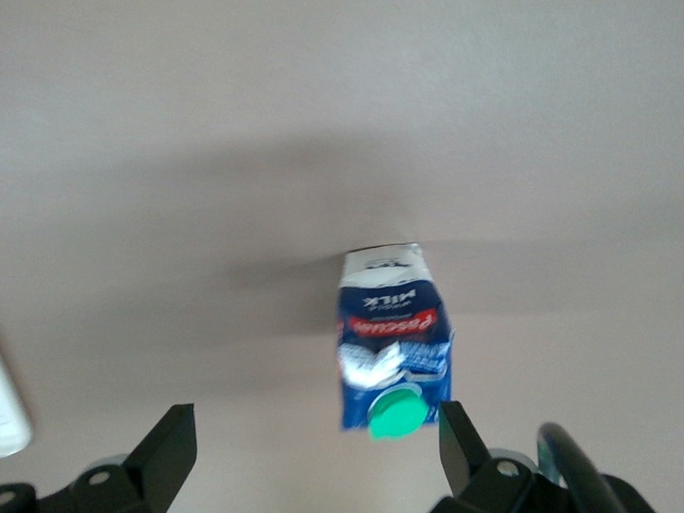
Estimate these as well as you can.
Prompt: The spot at [158, 388]: more than 10 in from the lens or not?
Response: yes

Prompt: How do the carton located at [390, 342] and the spot at [93, 122] compare, which is closer to the camera?
Response: The nearer one is the carton located at [390, 342].

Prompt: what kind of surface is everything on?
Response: a plain, light greyish surface

Prompt: Does the camera see the spot at [624, 384] from a shorter distance than the spot at [652, 215]?
Response: no

Prompt: I'd like to know which is nearer the camera: the spot at [24, 404] or the spot at [145, 207].
Response: The spot at [145, 207].

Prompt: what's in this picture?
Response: a blue and white carton with a green cap sits on a plain pale surface, with black gripper fingers at the bottom and part of a white object at the left edge.

